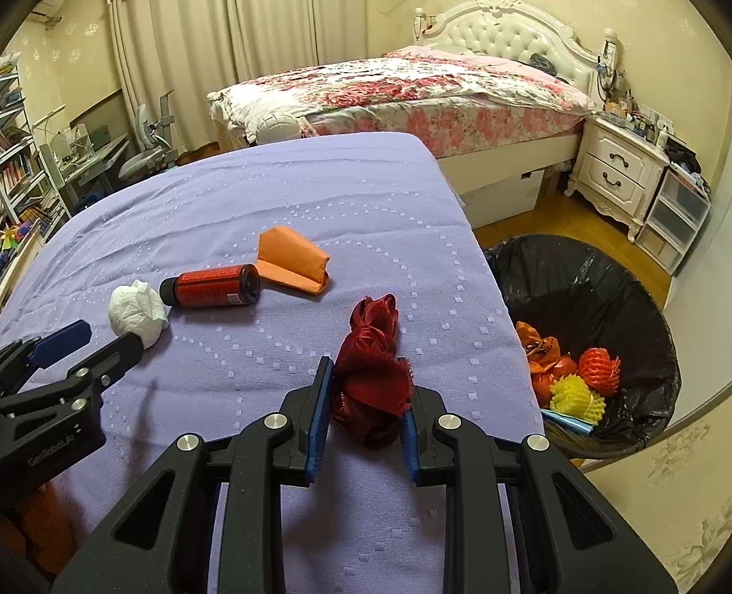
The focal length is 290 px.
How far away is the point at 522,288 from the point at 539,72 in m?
1.646

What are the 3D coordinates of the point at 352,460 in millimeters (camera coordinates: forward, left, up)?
(106, 6, -67)

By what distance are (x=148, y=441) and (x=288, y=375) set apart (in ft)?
0.296

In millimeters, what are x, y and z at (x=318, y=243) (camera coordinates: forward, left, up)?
(196, 32, 37)

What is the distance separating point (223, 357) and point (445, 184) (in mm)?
226

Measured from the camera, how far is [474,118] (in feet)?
2.382

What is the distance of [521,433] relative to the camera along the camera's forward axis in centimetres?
10.5

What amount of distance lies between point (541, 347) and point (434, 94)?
70.6cm

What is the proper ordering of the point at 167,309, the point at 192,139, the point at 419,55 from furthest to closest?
the point at 192,139
the point at 419,55
the point at 167,309

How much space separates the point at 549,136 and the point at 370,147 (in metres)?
1.186

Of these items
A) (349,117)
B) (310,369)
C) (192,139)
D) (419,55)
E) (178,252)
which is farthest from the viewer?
(192,139)

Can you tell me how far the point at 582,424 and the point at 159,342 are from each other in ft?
1.205

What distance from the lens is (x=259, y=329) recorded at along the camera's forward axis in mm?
153

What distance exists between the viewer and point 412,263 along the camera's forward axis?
176mm

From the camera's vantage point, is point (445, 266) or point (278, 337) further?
point (445, 266)

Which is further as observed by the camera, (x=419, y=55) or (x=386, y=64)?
(x=419, y=55)

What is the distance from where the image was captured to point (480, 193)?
1034 mm

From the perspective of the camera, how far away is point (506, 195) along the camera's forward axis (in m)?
1.114

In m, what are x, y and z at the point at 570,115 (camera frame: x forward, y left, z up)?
(0.926, -0.977, 0.861)

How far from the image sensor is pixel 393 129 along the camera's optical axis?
2.083 ft

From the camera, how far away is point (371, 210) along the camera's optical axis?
0.217 m

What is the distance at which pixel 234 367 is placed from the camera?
138mm
